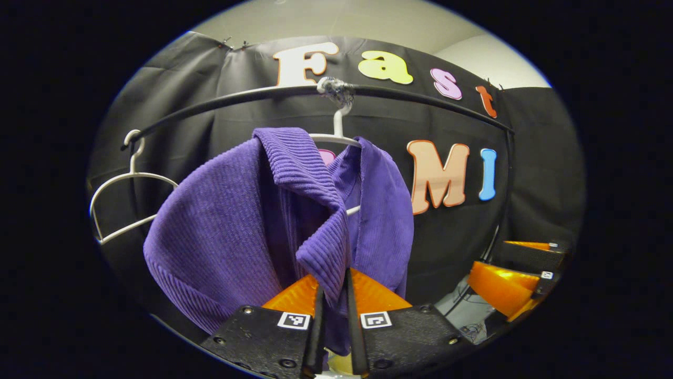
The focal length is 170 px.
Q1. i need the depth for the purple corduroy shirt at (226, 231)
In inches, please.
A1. 3.2 inches

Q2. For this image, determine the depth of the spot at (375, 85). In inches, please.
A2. 18.7 inches

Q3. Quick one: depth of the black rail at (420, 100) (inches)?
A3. 7.1 inches

